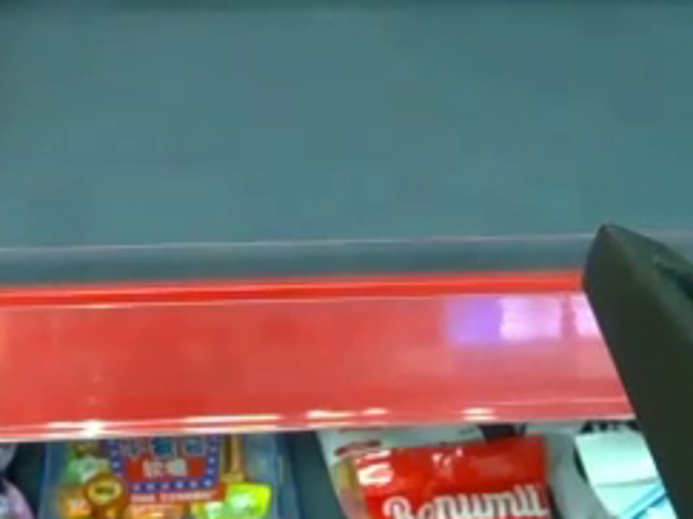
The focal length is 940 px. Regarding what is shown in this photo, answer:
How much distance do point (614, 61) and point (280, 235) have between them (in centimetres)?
14.8

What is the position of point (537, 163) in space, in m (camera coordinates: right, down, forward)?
(0.054, -0.028, 0.291)

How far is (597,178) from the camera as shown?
0.288 meters

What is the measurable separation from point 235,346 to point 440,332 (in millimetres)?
51

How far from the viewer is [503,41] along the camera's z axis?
341 millimetres

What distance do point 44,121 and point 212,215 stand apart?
0.226ft

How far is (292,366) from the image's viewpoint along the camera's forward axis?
23.8 cm

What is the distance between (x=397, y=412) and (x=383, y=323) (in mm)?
27

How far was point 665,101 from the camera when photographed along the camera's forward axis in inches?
12.71

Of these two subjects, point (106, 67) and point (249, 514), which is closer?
point (106, 67)

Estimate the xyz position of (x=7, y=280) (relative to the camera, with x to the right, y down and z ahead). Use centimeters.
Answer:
(-9.0, 0.6, 23.7)

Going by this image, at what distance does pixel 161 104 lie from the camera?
294 millimetres

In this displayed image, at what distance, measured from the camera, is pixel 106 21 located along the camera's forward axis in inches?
12.87

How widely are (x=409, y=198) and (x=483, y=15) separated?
11.2 cm

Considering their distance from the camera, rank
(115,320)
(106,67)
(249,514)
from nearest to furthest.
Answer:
(115,320) → (106,67) → (249,514)

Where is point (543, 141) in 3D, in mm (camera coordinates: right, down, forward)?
(58, -36, 300)

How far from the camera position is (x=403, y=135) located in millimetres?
294

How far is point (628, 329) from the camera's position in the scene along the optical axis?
0.128 m

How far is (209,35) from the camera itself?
32.7 centimetres

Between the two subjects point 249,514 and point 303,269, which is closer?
point 303,269

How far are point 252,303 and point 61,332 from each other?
0.047 m

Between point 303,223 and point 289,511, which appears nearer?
point 303,223

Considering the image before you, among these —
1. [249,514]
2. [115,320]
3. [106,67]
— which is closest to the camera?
[115,320]
